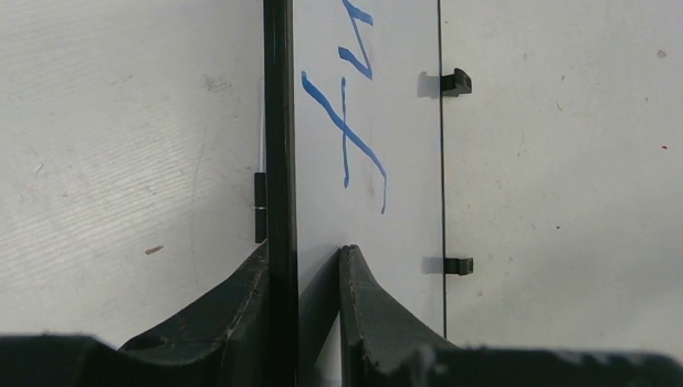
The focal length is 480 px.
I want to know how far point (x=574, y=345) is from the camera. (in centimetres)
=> 45.8 centimetres from the camera.
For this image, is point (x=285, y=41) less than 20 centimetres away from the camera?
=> yes
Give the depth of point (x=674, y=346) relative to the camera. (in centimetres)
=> 50.1 centimetres or so.
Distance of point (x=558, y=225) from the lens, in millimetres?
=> Estimated at 456 millimetres.
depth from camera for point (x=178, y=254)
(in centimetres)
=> Estimated at 34.3 centimetres.
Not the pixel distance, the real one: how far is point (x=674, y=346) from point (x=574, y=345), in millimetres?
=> Looks like 133 millimetres.
